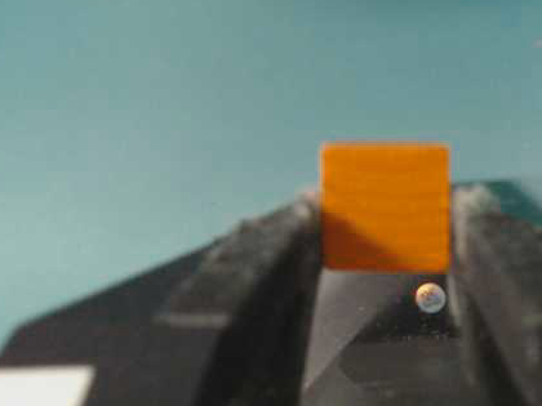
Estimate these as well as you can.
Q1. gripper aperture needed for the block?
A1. 2.3 cm.

